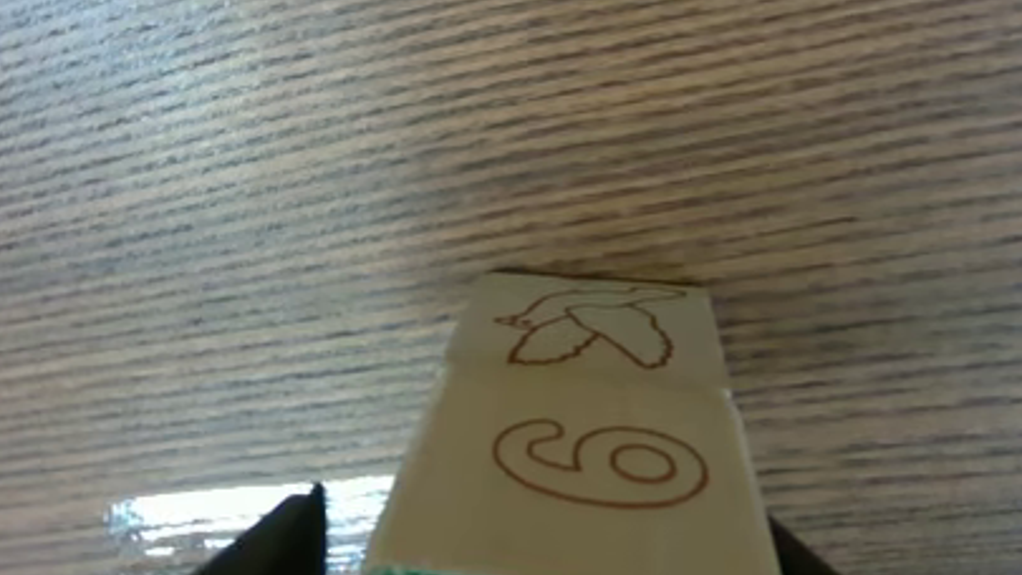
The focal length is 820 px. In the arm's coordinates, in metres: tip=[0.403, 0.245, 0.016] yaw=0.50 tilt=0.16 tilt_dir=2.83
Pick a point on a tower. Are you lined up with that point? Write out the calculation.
Tower: at (594, 462)
Going straight down, the gripper lands at: (539, 420)
Offset right in the picture ≈ 0.009 m
Offset up in the picture ≈ 0.018 m (as if seen from straight overhead; perspective puts the point's pixel below the landing spot)
Picture right, in the arm's axes = (cos(yaw), sin(yaw)) = (cos(0.50), sin(0.50)) = (0.878, 0.479)
Picture up, in the arm's axes = (-sin(yaw), cos(yaw)) = (-0.479, 0.878)
Move = offset right × picture right + offset up × picture up = 0.009 × (0.878, 0.479) + 0.018 × (-0.479, 0.878) = (-0.001, 0.020) m
Goal = tip + move = (0.403, 0.245) + (-0.001, 0.020) = (0.402, 0.265) m
Length of the move = √((-0.001)² + 0.020²) = 0.02002 m
Lined up (within 0.02 m)? 0.02002 ≥ 0.02, so no
